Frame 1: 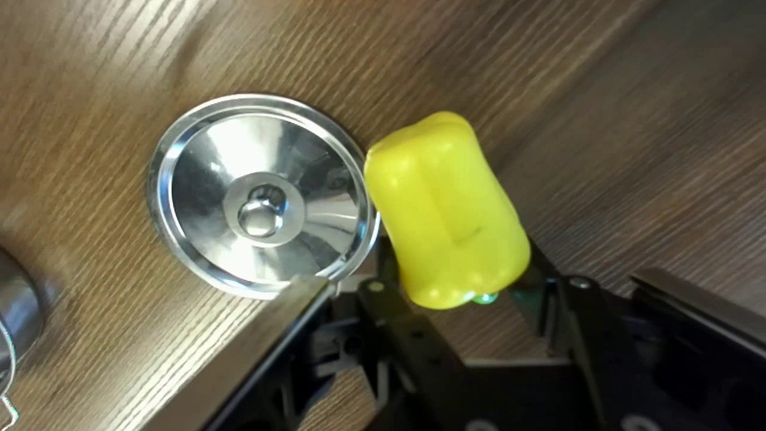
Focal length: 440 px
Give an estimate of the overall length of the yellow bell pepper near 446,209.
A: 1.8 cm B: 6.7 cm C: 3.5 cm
B

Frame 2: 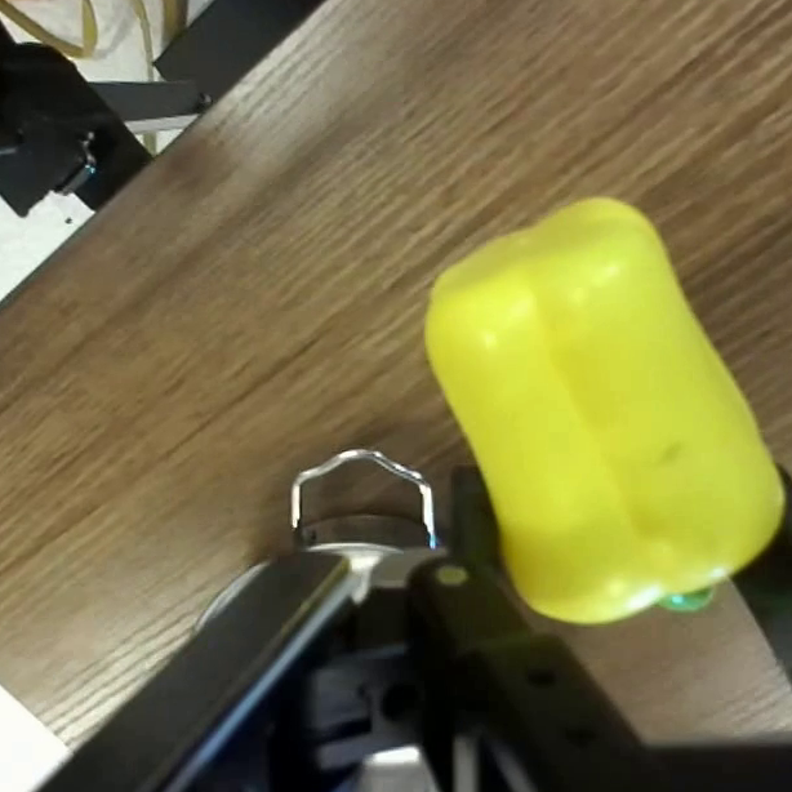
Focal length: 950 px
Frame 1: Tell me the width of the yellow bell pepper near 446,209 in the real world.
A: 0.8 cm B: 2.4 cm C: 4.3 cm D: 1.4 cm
C

